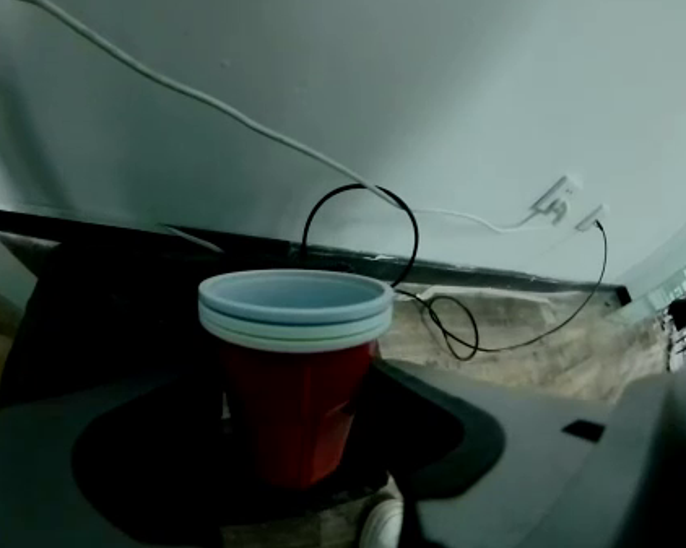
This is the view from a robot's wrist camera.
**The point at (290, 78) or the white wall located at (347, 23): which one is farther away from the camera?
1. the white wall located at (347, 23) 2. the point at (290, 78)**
2.

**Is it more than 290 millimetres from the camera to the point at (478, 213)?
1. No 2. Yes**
2.

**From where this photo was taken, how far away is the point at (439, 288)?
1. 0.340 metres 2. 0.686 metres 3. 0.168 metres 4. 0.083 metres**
2.

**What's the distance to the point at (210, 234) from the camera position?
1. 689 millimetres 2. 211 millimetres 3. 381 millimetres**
3.

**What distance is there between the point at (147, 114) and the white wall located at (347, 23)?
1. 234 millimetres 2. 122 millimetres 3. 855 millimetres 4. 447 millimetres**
1.

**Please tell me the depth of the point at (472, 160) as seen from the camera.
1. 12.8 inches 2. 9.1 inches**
1.

